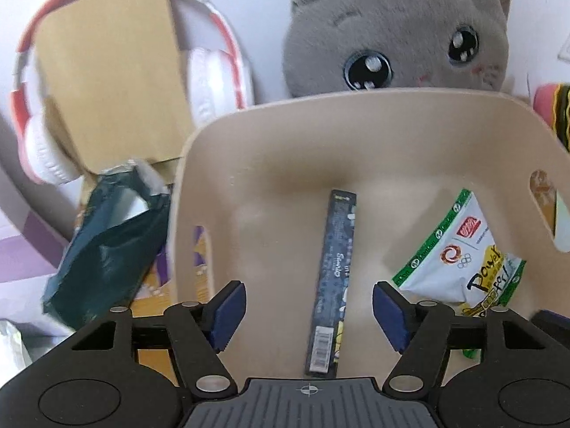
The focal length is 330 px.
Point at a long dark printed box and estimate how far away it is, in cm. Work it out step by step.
Location: (333, 274)
Edge pixels: (316, 282), (347, 287)
Size in the image = √((347 − 316)² + (287 − 282)²) = 31 px
Actual size ≈ 2.5 cm
Distance from the camera = focal length × actual size / size in the image = 330 × 2.5 / 31 = 26.6 cm
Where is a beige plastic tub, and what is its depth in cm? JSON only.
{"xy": [398, 110], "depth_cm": 24.6}
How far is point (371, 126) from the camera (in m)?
0.255
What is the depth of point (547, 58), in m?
0.376
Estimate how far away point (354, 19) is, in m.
0.235
